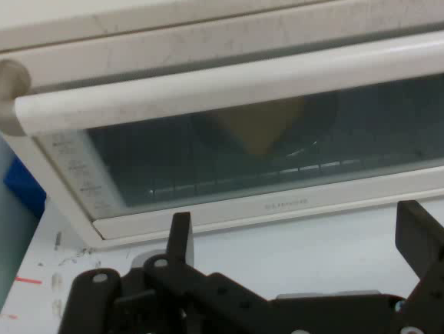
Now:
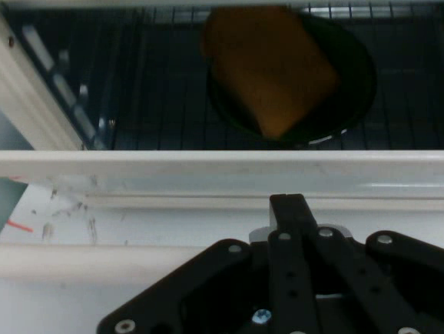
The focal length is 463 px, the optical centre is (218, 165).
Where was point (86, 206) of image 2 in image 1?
[90, 251]
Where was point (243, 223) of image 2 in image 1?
[240, 242]
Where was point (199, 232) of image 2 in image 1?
[201, 257]
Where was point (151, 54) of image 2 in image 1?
hidden
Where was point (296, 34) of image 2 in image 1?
hidden
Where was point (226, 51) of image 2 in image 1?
hidden
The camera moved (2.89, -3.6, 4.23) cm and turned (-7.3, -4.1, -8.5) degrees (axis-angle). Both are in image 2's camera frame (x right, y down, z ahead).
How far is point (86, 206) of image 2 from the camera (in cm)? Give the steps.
Same point in image 1: (90, 251)
Lens distortion: small
Corrected for the turn = (90, 251) rotated by (7.3, 4.1, 8.5) degrees = (120, 174)
Disparity in x = 120 - 86 = 34 px
Pixels from centre = 120 - 218 = -98 px
Depth = (focal length * move right - pixels from centre * move ahead) / disparity = (463 * 2.89 - (-98) * 4.23) / 34 = (1338.07 - (-414.54)) / 34 = 1752.61 / 34 = 51.5 cm
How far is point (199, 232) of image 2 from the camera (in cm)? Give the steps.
Same point in image 1: (201, 257)
Lens distortion: small
Corrected for the turn = (201, 257) rotated by (7.3, 4.1, 8.5) degrees = (225, 196)
Disparity in y = 196 - 232 = -36 px
Pixels from centre = 196 - 165 = 31 px
Depth = (focal length * move down - pixels from centre * move ahead) / disparity = (463 * (-3.6) - 31 * 4.23) / (-36) = (-1666.8 - 131.13) / (-36) = -1797.93 / (-36) = 49.9 cm
